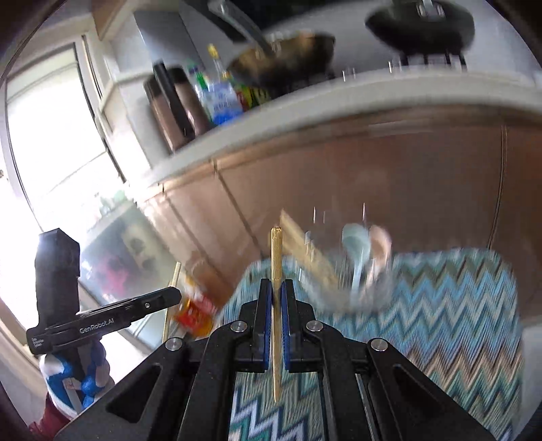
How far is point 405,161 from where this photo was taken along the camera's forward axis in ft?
0.863

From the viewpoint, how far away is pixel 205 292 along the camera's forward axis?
0.984m

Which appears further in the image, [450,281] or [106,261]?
[106,261]

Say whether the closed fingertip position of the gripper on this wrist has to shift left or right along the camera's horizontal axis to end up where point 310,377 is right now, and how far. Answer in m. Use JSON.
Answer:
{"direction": "right", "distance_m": 0.052}

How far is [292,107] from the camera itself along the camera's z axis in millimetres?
279

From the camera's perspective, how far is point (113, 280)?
1566 mm

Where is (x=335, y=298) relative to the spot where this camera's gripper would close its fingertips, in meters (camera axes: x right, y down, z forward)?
(0.093, 0.069, 0.179)

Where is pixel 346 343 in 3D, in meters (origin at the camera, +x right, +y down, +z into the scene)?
(0.026, 0.041, 0.065)

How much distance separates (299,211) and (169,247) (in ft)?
2.168

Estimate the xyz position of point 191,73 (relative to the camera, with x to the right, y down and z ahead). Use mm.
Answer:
(-282, -527, 512)

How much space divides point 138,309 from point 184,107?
49.2 centimetres

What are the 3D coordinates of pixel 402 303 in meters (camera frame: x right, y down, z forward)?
(0.214, 0.123, 0.291)

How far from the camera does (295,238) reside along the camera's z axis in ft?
1.040

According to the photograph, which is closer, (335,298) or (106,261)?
(335,298)

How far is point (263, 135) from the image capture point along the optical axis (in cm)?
33.3

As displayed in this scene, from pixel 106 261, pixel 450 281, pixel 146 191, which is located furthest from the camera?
pixel 106 261

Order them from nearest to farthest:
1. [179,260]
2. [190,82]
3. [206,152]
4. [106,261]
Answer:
[206,152] → [190,82] → [179,260] → [106,261]

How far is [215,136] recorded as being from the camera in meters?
0.370

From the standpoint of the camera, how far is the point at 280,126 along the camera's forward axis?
0.309m

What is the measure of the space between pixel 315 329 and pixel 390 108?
294mm

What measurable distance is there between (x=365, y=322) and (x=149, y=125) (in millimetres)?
732

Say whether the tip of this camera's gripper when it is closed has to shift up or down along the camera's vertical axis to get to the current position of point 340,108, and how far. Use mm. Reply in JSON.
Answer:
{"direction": "up", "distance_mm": 212}

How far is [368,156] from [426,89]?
14.7cm

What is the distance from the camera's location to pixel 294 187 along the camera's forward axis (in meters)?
0.385

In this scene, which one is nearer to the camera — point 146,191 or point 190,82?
point 190,82

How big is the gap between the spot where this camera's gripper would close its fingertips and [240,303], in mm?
344

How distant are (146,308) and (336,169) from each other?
327 mm
